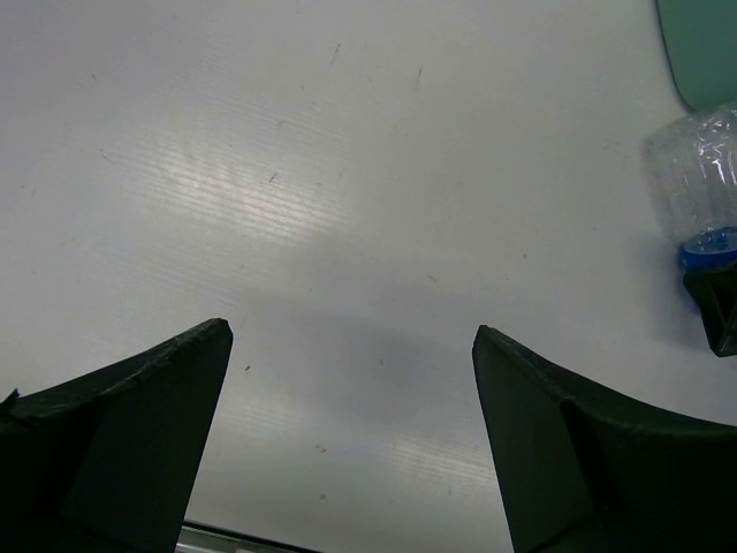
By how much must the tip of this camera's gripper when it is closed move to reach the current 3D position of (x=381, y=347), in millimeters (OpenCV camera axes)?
(16, 35, 204)

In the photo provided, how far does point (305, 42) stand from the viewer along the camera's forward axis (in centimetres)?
32.7

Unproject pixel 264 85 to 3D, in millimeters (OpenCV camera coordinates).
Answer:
(-76, -141, 326)

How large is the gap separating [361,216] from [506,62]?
0.533ft

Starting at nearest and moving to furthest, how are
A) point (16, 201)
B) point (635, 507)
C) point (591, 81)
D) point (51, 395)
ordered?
point (635, 507), point (51, 395), point (16, 201), point (591, 81)

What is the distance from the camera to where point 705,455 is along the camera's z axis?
48mm

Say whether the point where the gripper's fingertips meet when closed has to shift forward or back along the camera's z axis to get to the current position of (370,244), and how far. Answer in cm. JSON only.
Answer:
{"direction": "forward", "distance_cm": 19.6}

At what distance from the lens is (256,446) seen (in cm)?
35.0

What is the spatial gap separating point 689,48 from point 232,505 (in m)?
0.488

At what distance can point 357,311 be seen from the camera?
34.9 cm

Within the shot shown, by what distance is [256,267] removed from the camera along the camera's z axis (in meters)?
0.337

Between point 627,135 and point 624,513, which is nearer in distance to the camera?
point 624,513

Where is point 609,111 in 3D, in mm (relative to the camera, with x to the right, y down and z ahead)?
(193, -135, 358)

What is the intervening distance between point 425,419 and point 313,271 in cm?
14.9

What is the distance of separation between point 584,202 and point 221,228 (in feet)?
0.932

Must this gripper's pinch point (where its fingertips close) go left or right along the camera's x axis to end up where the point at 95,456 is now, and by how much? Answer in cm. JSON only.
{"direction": "left", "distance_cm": 4.2}

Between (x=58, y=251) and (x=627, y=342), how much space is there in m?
0.449

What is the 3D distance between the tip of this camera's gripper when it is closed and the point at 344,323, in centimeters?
20.0

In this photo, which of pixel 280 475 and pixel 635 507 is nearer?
pixel 635 507

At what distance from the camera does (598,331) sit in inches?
14.70

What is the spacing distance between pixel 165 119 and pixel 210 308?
139 millimetres

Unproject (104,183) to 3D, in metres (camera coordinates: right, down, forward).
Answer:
(-0.188, -0.069, 0.320)

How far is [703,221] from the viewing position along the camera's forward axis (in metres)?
0.349

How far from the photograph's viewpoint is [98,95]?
1.030ft

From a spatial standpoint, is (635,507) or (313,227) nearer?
(635,507)

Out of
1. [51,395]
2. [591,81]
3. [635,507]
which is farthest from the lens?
[591,81]

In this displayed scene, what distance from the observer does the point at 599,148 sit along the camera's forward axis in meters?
0.359
